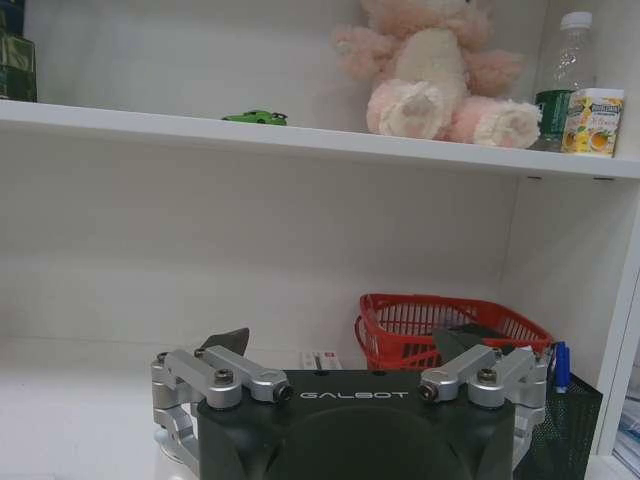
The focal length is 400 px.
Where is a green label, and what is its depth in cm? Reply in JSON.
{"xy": [552, 102], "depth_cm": 49.1}
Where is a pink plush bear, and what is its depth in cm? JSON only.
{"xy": [418, 52], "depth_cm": 49.7}
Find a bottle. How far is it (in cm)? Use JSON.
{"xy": [567, 67], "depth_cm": 48.7}
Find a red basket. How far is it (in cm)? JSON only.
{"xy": [418, 317], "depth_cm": 67.0}
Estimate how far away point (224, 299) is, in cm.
65.2
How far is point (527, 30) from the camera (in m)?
0.606
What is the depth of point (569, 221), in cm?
52.2
